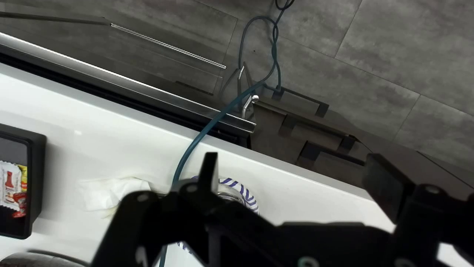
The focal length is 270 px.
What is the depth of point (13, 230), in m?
0.420
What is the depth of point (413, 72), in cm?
124.5
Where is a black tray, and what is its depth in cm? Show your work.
Location: (37, 185)
Opposite edges: (23, 129), (23, 239)
Size in pixels = 239 − 129 = 110 px
Physical size ≈ 17.0 cm
Distance from the camera = focal length × physical size / size in pixels = 270 × 17.0 / 110 = 41.7 cm
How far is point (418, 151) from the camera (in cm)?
138.7
